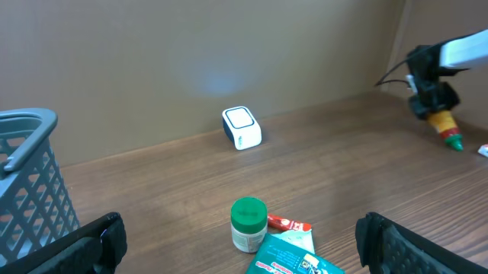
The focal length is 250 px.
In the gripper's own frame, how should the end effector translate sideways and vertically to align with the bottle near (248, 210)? Move 0.006 metres to the right and 0.234 metres down.
